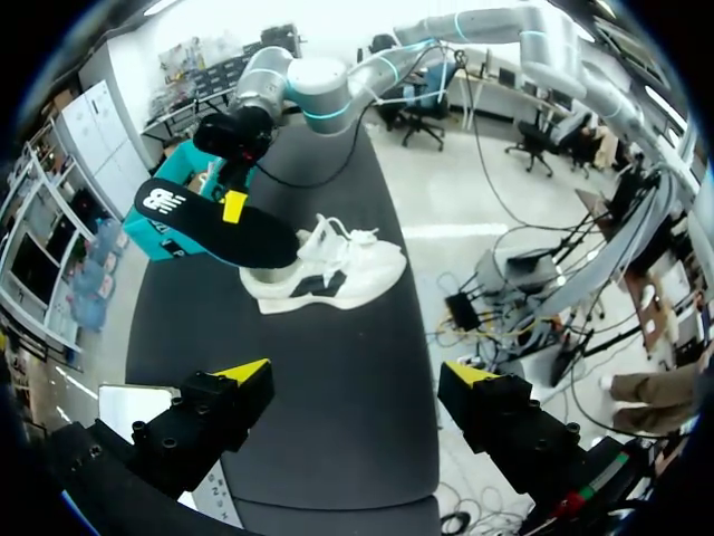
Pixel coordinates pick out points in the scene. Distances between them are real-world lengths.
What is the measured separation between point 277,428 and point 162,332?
0.344 metres

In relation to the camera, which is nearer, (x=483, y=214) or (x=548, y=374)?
(x=548, y=374)

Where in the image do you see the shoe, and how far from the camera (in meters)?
(336, 271), 0.375 meters

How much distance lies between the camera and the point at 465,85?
2.094m

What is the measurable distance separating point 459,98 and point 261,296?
363.6 cm

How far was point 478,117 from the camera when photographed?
9.018 ft

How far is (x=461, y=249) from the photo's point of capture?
141.0 cm

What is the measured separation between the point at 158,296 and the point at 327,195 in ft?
1.682

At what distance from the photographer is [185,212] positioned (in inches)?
9.14

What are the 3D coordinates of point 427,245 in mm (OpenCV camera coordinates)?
(439, -181, 1423)

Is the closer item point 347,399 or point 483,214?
point 347,399

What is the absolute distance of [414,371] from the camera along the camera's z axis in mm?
361

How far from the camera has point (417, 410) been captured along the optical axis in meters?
0.327

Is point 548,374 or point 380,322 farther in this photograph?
point 548,374

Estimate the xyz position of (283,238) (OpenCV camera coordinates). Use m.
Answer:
(-0.107, -0.052, 0.328)

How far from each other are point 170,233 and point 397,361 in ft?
1.823

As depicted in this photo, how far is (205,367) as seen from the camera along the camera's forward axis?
0.357 metres

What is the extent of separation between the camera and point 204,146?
0.248m
